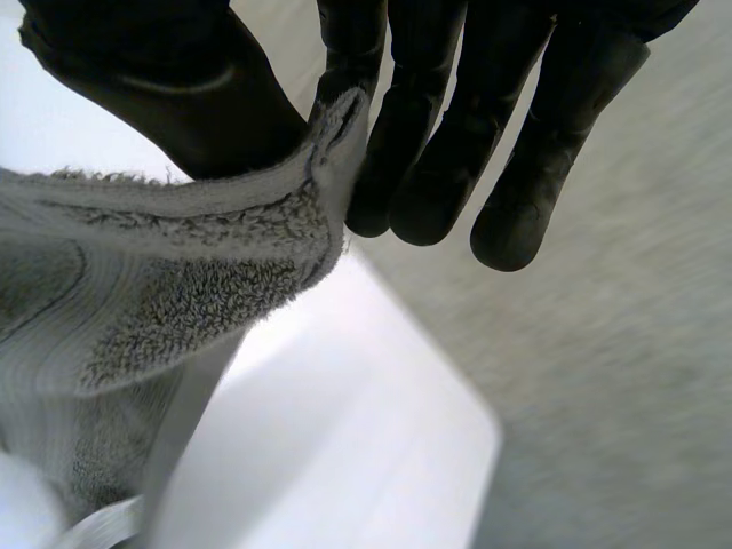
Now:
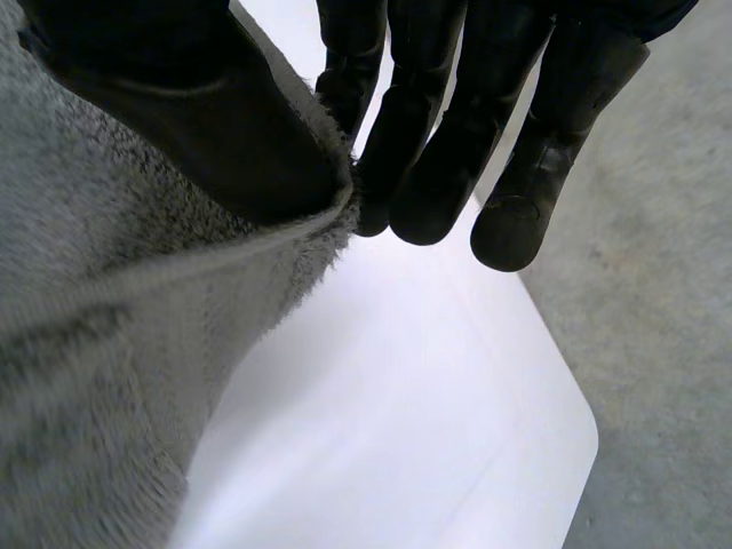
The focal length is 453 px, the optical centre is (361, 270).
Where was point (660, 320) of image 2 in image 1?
[517, 322]
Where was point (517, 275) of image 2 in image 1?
[404, 310]
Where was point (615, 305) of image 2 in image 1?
[483, 318]
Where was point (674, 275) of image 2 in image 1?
[515, 284]
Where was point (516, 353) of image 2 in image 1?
[413, 376]
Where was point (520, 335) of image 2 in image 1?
[415, 360]
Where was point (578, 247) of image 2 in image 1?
[444, 278]
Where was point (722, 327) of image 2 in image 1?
[558, 317]
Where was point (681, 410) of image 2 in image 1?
[552, 389]
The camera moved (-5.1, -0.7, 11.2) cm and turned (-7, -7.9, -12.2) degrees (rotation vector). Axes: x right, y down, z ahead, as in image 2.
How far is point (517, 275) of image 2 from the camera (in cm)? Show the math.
In image 1: (404, 310)
Lens distortion: small
Without the rotation = (404, 310) rotated by (7, 7.9, 12.2) degrees = (464, 270)
Parallax in x = 464 - 517 = -53 px
Pixels from centre = 464 - 361 = 103 px
Depth = (focal length · move right - pixels from centre · move ahead) / parallax = (453 · (-5.1) - 103 · 11.2) / (-53) = (-2310.3 - 1153.6) / (-53) = -3463.9 / (-53) = 65.4 cm
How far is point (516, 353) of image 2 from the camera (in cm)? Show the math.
In image 1: (413, 376)
Lens distortion: small
Without the rotation = (413, 376) rotated by (7, 7.9, 12.2) degrees = (457, 336)
Parallax in x = 457 - 516 = -59 px
Pixels from centre = 457 - 361 = 96 px
Depth = (focal length · move right - pixels from centre · move ahead) / parallax = (453 · (-5.1) - 96 · 11.2) / (-59) = (-2310.3 - 1075.2) / (-59) = -3385.5 / (-59) = 57.4 cm
